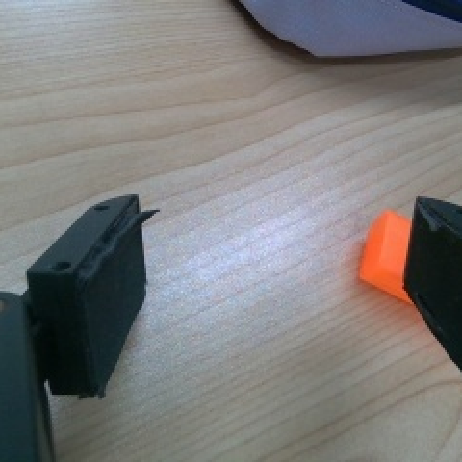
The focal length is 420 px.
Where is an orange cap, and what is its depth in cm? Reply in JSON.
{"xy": [385, 258], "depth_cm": 11.9}
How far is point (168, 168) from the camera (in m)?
0.13
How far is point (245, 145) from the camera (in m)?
0.15
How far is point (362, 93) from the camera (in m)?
0.18
